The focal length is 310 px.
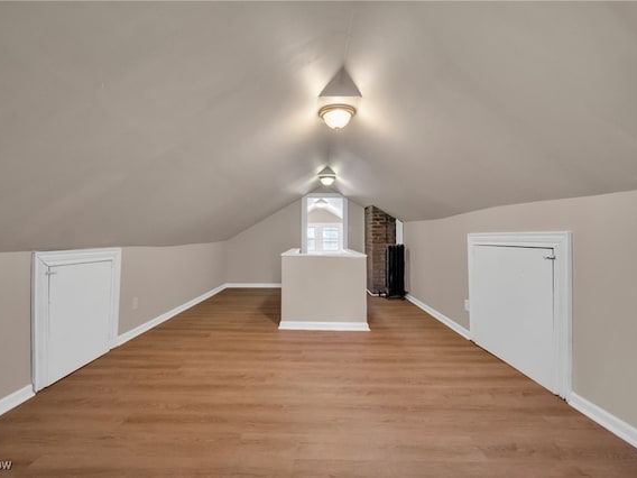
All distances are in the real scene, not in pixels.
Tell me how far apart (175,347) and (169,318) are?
1220 mm

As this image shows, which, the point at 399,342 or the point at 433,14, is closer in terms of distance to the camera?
the point at 433,14

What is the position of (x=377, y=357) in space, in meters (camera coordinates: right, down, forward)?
(0.54, 1.09, 2.91)

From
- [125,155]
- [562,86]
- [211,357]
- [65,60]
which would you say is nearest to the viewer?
[65,60]

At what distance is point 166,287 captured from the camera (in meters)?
4.12

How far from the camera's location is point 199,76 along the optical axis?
1661mm

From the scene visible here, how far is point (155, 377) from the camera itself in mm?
2426

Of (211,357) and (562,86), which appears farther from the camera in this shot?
(211,357)

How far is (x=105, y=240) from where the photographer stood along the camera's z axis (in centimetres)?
271

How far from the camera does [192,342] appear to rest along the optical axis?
3250 millimetres

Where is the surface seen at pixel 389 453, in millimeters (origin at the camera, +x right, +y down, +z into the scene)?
(365, 1109, 1628)

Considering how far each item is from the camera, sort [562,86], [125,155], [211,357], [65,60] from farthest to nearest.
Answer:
[211,357] → [125,155] → [562,86] → [65,60]

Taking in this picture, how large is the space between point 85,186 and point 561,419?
3.22 m

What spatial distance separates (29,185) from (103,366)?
5.73ft

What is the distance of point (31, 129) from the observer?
1.29 metres

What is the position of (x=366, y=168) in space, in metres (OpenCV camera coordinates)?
(0.63, -0.93, 4.19)

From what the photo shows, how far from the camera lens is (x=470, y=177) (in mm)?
2700

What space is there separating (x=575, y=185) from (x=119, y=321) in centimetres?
396

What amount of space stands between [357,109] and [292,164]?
162 cm

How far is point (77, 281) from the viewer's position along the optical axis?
2.47m

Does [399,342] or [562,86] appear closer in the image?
[562,86]

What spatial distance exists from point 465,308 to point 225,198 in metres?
3.07

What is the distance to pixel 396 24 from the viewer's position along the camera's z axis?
5.38 ft
